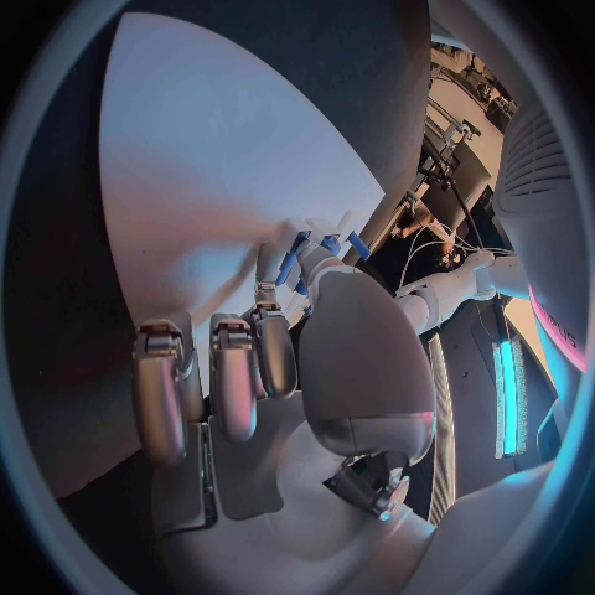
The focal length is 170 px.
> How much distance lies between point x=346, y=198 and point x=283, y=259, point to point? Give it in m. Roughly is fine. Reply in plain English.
Straight line: 0.10 meters.
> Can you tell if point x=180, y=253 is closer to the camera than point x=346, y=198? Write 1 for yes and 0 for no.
1
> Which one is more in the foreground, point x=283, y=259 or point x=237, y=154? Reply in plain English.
I'd say point x=237, y=154.
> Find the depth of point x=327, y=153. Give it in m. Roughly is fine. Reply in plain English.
About 0.10 meters.
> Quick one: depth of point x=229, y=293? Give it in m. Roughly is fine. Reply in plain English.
About 0.13 meters from the camera.
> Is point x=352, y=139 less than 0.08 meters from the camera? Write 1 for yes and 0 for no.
0
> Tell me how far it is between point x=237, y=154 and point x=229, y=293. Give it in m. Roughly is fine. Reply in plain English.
Estimated: 0.09 meters.
